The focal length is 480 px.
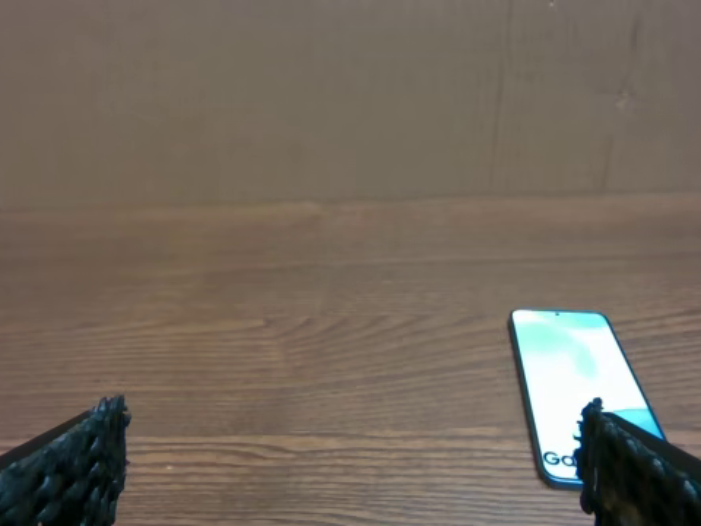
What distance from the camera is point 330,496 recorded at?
0.874 ft

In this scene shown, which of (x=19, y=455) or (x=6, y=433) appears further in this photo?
(x=6, y=433)

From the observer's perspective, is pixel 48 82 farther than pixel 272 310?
Yes

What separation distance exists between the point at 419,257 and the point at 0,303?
409 millimetres

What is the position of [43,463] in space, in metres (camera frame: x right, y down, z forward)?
(-0.047, 0.031, 0.072)

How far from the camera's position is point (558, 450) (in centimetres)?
27.4

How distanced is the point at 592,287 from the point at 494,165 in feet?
0.755

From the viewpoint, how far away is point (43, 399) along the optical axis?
34.3 cm

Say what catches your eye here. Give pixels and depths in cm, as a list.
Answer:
- cardboard wall (357,88): 56.5 cm

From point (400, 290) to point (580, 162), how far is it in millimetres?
329

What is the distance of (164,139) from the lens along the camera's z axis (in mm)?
601

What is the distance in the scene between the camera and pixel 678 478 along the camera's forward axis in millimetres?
67

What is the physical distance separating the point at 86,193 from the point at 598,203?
0.663m

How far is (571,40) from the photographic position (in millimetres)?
531

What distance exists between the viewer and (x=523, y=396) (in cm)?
32.1

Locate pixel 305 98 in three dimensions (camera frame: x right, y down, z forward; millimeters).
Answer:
(-53, -198, 572)

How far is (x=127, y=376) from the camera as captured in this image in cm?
35.9

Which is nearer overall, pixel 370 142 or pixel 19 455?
pixel 19 455
